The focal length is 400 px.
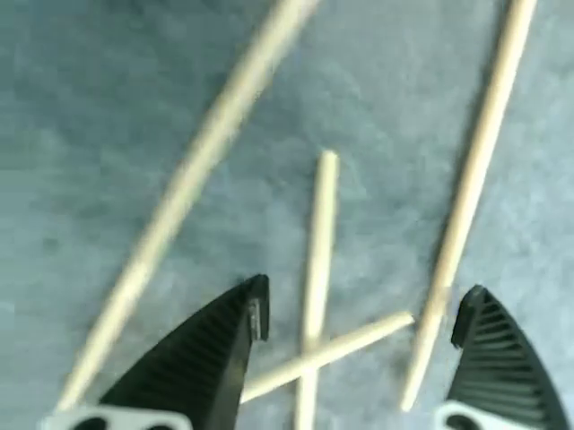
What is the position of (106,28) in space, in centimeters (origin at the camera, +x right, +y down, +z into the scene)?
(-5.5, -5.3, 11.6)

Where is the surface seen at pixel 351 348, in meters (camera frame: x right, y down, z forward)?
(0.018, 0.046, 0.140)

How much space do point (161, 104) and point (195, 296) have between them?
0.062m

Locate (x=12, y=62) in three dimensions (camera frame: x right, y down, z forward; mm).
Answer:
(-83, -44, 116)

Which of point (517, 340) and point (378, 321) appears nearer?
point (517, 340)

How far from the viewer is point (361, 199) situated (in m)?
0.128

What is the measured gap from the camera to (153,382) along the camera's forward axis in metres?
0.086

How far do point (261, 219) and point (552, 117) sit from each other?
9.5 centimetres

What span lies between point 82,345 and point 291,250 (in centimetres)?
7.7

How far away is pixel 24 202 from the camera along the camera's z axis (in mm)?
124

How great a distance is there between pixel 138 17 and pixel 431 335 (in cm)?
13.6

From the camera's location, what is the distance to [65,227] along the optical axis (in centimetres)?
12.6

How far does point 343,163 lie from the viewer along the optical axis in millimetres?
126

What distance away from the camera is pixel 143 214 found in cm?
12.7

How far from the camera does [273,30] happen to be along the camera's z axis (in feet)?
0.384

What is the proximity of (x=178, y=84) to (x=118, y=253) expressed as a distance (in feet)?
0.183

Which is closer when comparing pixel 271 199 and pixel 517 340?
pixel 517 340

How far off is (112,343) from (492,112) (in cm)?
14.3

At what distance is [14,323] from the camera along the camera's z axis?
132 millimetres

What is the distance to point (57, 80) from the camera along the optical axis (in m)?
0.117
